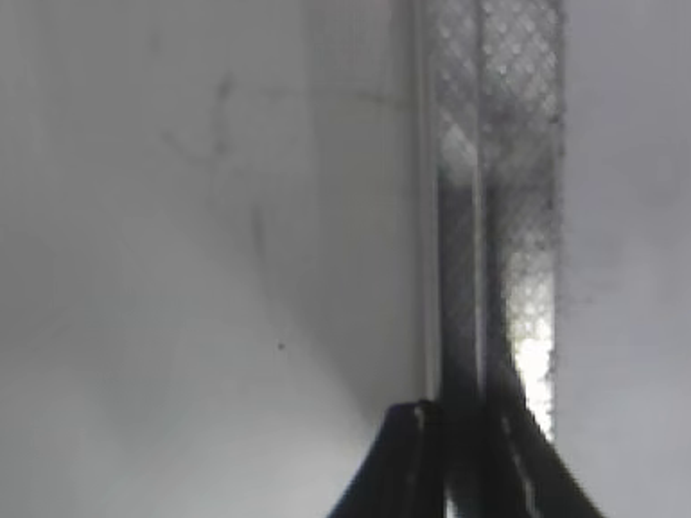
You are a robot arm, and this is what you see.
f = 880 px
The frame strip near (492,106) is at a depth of 10.7 centimetres.
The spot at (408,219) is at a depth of 11.3 centimetres.
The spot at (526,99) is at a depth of 10.7 centimetres.
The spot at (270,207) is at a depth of 11.2 centimetres.
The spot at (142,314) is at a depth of 11.6 centimetres.
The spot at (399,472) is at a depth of 9.7 centimetres.
